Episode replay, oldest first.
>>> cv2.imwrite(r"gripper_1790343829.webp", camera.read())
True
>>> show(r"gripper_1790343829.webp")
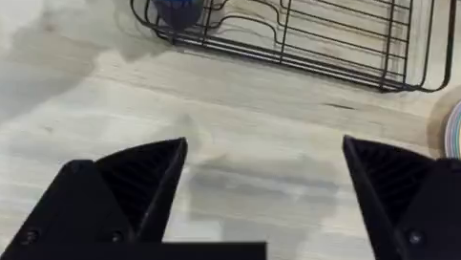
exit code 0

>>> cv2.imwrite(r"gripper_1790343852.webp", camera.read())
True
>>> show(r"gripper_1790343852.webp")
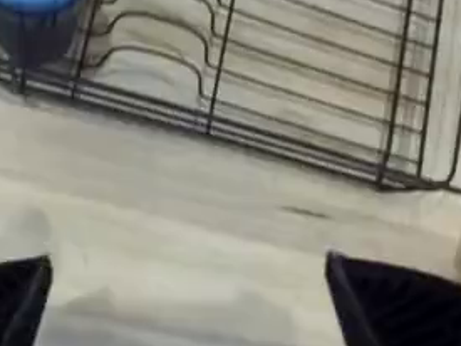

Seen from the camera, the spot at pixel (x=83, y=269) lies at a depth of 460 millimeters.
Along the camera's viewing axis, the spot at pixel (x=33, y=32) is 385 millimeters out.
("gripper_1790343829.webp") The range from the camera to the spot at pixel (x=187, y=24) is 446 millimeters.
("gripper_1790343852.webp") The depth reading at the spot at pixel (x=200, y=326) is 479 millimeters.
